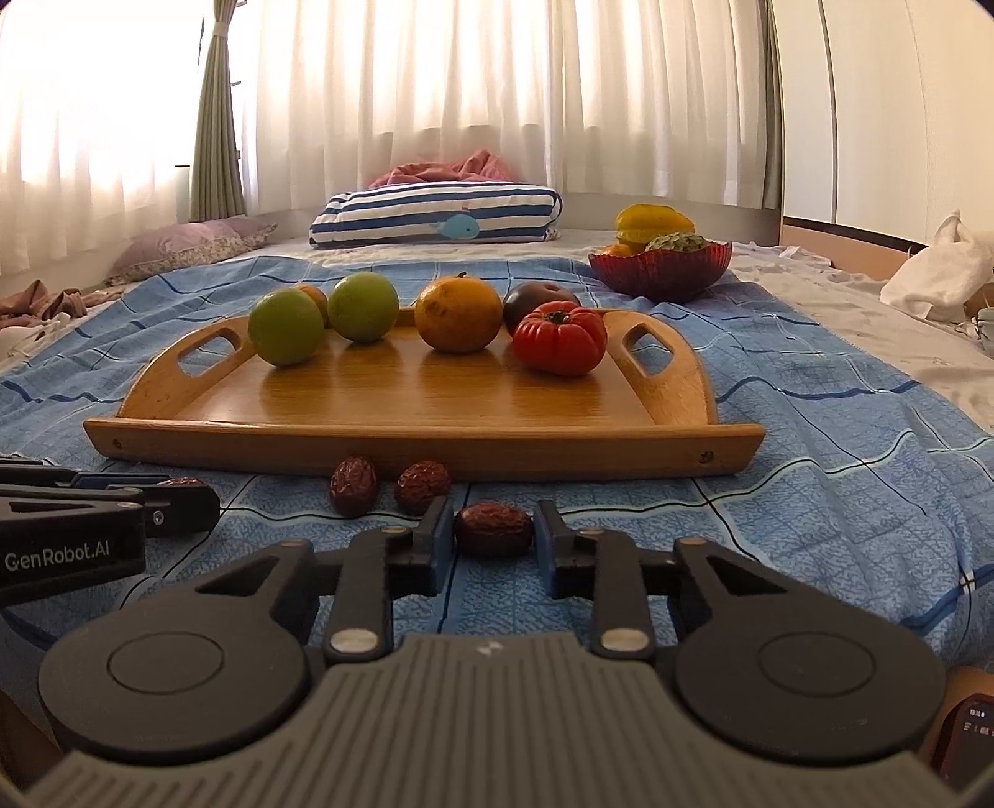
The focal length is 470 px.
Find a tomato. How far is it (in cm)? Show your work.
Pixel: (564, 337)
Endpoints: (517, 327), (605, 348)
Apparent span = √((605 - 517)² + (348 - 327)²) = 90 px
Physical span ≈ 5.9 cm
Depth = focal length × physical span / apparent span = 470 × 5.9 / 90 = 30.8 cm
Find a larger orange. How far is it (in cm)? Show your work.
Pixel: (457, 312)
Endpoints: (414, 313), (502, 313)
Apparent span = 502 - 414 = 88 px
Physical span ≈ 6.4 cm
Depth = focal length × physical span / apparent span = 470 × 6.4 / 88 = 34.2 cm
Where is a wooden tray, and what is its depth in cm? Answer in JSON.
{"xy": [398, 402], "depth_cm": 27.0}
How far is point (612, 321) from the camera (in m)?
0.392
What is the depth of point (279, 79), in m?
1.438
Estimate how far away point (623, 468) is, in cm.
19.9
